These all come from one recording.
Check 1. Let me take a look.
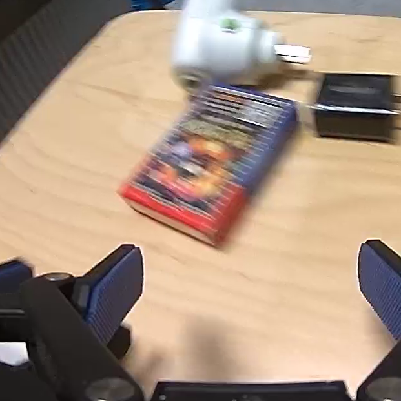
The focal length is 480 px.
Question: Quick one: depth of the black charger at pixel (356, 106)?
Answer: 9.6 inches

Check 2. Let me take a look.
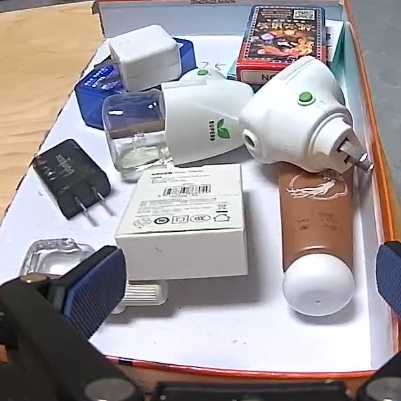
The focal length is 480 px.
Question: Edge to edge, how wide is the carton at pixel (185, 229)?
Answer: 2.3 inches

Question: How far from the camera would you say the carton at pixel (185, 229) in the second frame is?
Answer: 8.3 inches

